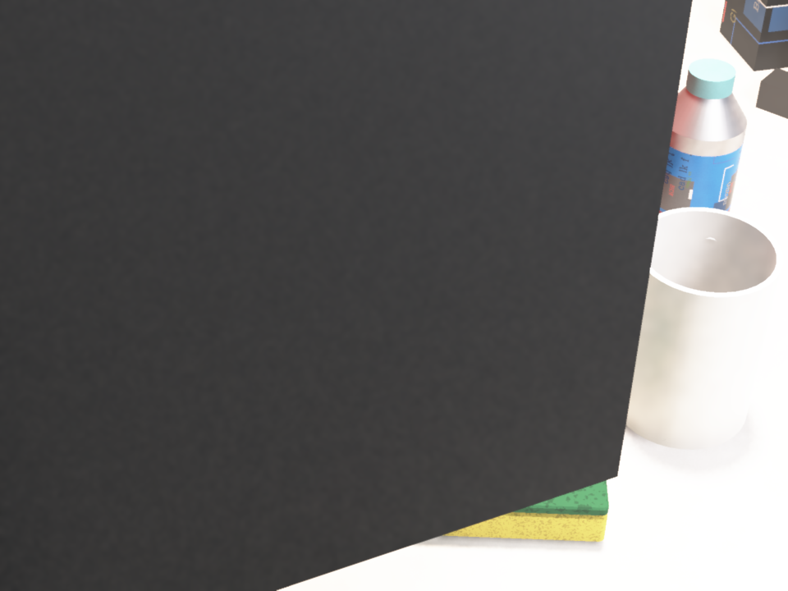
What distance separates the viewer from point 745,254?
717mm

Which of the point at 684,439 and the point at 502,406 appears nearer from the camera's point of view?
the point at 502,406

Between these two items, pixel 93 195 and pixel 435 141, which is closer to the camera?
pixel 93 195

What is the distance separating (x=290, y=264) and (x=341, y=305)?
0.100ft

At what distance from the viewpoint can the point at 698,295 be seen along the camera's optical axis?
0.66m

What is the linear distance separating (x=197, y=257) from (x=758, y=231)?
0.38 m

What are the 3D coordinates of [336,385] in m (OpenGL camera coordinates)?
(-0.022, -0.034, -0.490)

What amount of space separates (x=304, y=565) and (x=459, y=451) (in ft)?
0.27

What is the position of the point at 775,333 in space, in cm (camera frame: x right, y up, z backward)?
(23.8, -2.4, -80.5)

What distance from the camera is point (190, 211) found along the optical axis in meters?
0.41

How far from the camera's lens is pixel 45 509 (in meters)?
0.47

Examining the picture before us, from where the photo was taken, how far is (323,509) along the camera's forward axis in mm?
530

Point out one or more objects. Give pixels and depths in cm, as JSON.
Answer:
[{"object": "bottle", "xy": [705, 139], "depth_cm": 82.5}]

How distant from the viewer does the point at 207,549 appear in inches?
20.35

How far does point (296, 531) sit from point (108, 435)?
10.6cm

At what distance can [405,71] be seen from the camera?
1.365ft

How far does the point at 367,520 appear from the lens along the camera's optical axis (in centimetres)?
54.6

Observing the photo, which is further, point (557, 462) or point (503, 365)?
point (557, 462)
